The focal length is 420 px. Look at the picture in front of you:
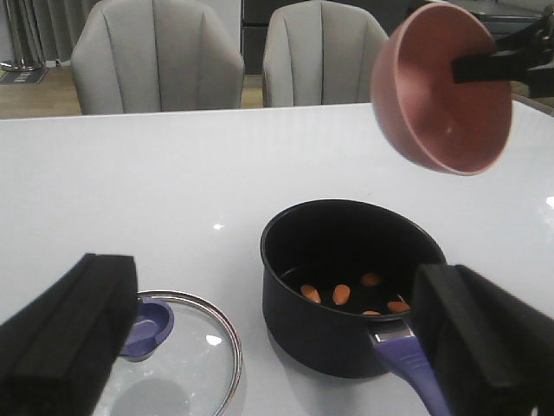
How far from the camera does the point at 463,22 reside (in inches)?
13.18

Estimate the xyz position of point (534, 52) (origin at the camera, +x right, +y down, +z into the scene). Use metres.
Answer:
(0.185, -0.098, 0.308)

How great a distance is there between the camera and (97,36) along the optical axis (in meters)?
1.129

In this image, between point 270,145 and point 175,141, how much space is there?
0.171m

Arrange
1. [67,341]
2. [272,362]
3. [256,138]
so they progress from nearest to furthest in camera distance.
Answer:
[67,341], [272,362], [256,138]

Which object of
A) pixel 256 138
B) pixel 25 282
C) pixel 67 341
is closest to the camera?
pixel 67 341

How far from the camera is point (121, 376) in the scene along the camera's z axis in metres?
0.367

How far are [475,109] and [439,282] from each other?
310 millimetres

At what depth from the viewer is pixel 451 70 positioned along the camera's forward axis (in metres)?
0.364

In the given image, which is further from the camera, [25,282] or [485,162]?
[25,282]

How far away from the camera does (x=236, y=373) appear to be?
36.8 centimetres

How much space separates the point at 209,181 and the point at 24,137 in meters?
0.346

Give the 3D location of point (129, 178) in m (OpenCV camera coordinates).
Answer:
(-0.225, -0.016, 0.647)

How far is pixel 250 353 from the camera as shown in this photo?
0.391m

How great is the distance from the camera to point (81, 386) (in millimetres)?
72

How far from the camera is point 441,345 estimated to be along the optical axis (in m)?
0.091

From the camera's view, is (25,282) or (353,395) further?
(25,282)

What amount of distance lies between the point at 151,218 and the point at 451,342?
0.516 m

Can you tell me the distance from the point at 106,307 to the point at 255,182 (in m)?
0.578

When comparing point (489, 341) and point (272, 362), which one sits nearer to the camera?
point (489, 341)

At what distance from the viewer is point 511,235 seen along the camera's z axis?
57.1 cm

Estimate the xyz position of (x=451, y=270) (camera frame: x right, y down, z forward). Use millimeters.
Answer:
(40, 19, 99)

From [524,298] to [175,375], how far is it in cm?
37.2
